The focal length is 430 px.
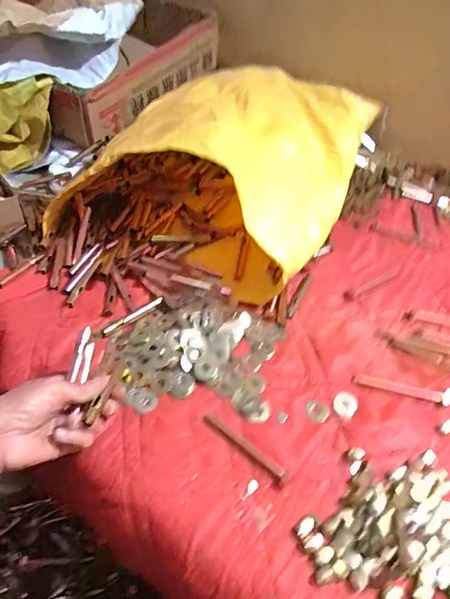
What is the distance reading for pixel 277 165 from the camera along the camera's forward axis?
2.152 ft

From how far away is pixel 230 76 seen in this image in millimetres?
796

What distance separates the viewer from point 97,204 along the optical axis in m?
0.649

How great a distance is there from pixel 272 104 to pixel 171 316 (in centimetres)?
46.3

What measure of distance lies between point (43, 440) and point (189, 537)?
0.511ft

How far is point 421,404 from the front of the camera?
478mm

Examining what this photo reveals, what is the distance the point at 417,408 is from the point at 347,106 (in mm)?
607

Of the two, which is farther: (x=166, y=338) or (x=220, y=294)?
(x=220, y=294)

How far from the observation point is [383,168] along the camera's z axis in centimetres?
86.4

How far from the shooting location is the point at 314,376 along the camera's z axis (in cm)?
49.4

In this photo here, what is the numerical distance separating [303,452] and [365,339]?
183 mm

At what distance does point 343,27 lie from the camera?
4.597 feet

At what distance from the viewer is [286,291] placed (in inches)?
23.01

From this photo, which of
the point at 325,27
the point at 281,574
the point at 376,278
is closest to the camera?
the point at 281,574

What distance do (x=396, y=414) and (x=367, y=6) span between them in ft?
4.630

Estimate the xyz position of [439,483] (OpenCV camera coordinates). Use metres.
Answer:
(0.203, 0.174, 0.404)

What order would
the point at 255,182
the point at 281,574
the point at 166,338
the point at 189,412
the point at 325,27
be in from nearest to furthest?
the point at 281,574 → the point at 189,412 → the point at 166,338 → the point at 255,182 → the point at 325,27

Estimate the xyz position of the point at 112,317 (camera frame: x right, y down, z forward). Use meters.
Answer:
(-0.139, 0.022, 0.528)

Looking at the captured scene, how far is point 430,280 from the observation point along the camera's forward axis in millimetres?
635

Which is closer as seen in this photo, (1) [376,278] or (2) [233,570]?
(2) [233,570]

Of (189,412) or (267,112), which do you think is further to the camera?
(267,112)

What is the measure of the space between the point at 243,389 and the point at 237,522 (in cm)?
13.8

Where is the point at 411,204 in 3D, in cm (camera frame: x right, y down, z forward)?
(34.7, -17.8, 80.3)
